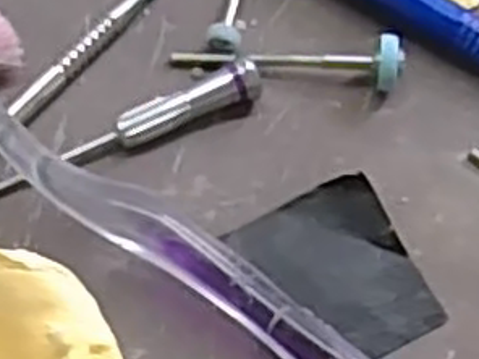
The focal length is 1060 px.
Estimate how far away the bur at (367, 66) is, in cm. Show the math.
Edges: (169, 64), (402, 44)
Real size ≈ 4.7 cm
Size in the image = √((402 - 169)² + (64 - 44)²) = 234 px
Depth = focal length · real size / size in the image = 1060 · 4.7 / 234 = 21.3 cm
